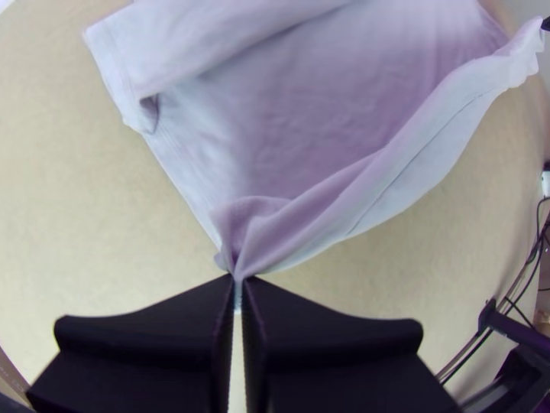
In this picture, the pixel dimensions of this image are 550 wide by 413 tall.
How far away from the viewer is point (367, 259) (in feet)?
0.762

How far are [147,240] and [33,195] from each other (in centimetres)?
12.6

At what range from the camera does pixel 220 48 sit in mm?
186

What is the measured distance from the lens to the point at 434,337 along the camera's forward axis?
0.266 m

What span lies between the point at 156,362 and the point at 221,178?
172mm

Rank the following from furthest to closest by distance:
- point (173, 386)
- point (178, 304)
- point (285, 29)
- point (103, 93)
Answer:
point (285, 29) → point (103, 93) → point (178, 304) → point (173, 386)

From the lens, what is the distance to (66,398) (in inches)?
0.88

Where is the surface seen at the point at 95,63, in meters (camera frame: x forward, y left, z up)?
(0.170, 0.155, 0.131)

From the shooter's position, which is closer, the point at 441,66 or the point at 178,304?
the point at 178,304

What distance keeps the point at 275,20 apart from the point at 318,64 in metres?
0.056

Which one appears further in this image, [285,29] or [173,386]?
[285,29]

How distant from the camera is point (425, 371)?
0.120 feet

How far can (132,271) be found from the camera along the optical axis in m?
0.190

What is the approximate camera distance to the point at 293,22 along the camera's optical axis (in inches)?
7.84

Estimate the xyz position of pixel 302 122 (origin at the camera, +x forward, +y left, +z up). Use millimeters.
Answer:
(209, -23, 68)

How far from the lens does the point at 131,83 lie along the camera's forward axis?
176 mm

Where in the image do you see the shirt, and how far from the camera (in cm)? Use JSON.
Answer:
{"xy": [347, 114], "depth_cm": 21.6}

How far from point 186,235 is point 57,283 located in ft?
0.457
